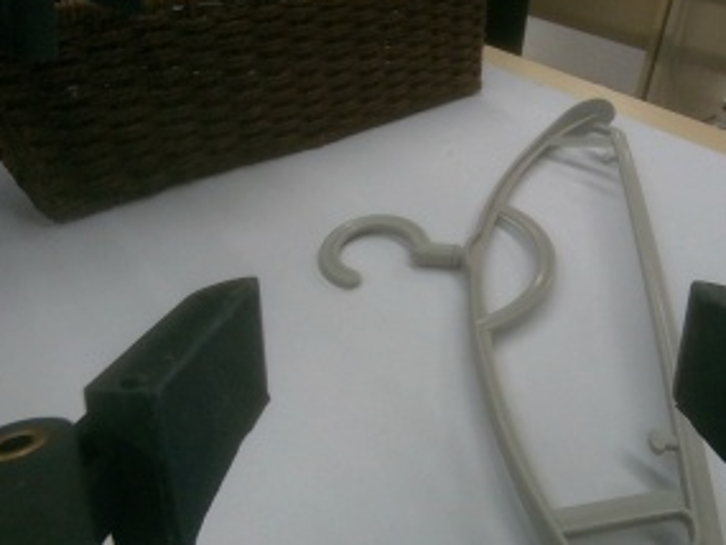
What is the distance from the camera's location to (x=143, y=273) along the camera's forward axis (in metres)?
0.33

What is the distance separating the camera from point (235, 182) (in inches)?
15.85

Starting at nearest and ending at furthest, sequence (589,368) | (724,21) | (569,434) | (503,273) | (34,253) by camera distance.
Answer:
(569,434) → (589,368) → (503,273) → (34,253) → (724,21)

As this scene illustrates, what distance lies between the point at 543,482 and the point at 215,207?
26.8 centimetres

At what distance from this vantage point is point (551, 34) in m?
1.95

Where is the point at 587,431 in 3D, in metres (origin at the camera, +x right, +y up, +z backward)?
(0.095, -0.068, -0.226)

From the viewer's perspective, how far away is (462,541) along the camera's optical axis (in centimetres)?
19.5

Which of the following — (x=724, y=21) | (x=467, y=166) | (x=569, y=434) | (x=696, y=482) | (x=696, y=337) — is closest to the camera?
(x=696, y=337)

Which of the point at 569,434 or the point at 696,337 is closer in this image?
the point at 696,337

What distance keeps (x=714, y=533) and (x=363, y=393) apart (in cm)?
14.4

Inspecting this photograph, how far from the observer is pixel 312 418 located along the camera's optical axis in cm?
24.1

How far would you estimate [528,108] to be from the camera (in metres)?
0.49

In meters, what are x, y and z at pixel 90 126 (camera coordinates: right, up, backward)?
(-0.163, 0.088, -0.349)

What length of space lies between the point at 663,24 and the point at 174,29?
171.1 cm

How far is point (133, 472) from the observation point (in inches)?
2.70

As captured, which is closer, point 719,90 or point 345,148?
point 345,148

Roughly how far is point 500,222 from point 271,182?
0.17m

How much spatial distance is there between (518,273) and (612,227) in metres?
0.08

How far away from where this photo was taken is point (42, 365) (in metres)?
0.28

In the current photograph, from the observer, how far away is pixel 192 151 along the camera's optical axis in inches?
15.35

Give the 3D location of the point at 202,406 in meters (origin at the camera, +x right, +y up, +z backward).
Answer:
(-0.021, -0.018, -0.076)

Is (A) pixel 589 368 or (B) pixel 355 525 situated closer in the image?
(B) pixel 355 525

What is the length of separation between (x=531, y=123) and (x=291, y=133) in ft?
0.67
